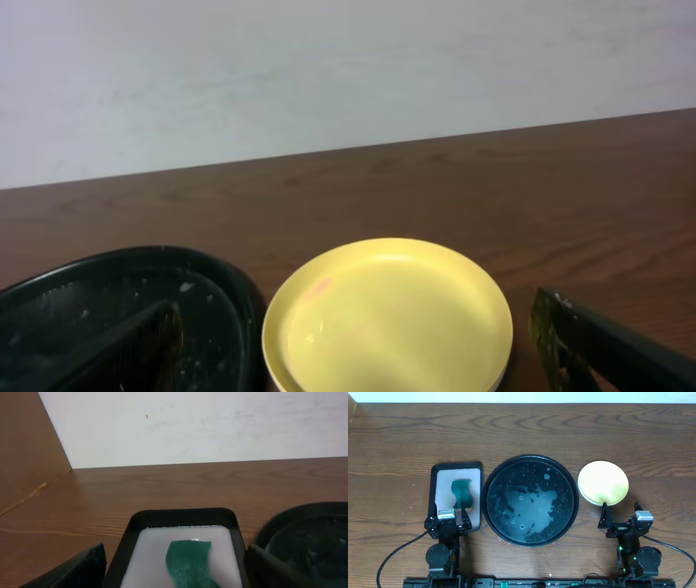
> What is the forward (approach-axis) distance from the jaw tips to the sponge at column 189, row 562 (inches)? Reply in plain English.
4.2 in.
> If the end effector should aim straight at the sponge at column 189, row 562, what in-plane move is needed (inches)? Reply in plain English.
Move 0.8 in right and 5.0 in down.
